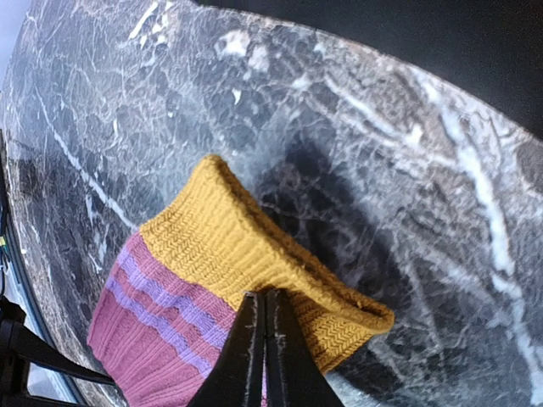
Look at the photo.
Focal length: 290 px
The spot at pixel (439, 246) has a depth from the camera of 7.1 centimeters.
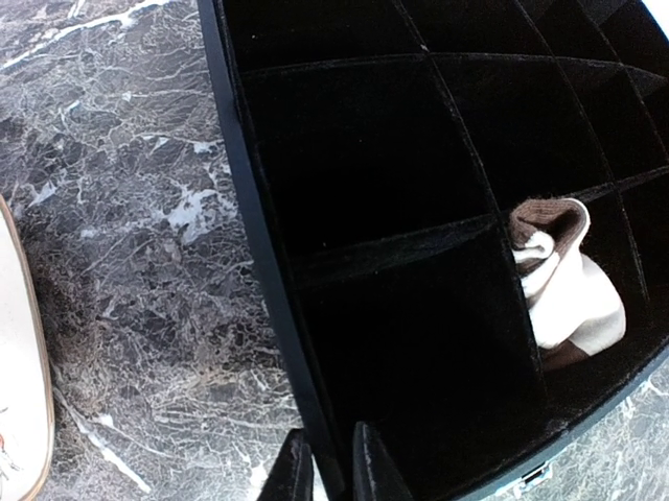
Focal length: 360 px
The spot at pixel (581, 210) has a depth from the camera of 11.4 centimeters.
